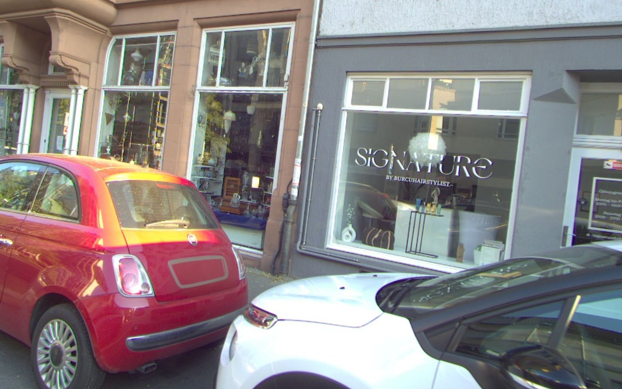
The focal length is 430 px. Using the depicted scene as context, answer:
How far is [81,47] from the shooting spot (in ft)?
26.7

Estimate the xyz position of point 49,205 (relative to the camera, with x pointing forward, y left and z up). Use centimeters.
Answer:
(308, 197, -8)

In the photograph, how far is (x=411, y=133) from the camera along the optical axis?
10990mm

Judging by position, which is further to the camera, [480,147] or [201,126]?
[480,147]

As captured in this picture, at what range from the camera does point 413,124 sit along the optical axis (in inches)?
377

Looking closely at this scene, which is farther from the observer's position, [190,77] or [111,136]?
[111,136]

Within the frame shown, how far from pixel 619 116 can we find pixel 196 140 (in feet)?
20.6

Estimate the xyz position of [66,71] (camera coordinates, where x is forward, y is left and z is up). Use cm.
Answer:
(812, 490, 235)

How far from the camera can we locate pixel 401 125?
9844 millimetres

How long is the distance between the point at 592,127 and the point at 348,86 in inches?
123

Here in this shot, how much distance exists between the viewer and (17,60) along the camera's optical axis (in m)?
8.56

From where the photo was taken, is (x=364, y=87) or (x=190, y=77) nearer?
(x=364, y=87)

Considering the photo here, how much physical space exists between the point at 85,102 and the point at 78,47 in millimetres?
1048

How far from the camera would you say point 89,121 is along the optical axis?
8484mm

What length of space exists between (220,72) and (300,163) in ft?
7.78

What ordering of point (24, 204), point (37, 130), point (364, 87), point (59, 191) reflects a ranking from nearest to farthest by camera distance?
1. point (59, 191)
2. point (24, 204)
3. point (364, 87)
4. point (37, 130)

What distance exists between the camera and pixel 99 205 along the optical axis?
2766 mm

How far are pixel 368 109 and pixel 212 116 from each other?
12.6 feet

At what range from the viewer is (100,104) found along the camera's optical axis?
28.4 ft

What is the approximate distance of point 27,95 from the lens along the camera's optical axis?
29.6 ft

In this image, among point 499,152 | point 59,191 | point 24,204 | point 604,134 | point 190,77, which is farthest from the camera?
point 499,152

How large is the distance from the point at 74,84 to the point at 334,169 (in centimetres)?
578

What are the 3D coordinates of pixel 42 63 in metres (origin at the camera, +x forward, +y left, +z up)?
(8.99, 5.97, 2.80)
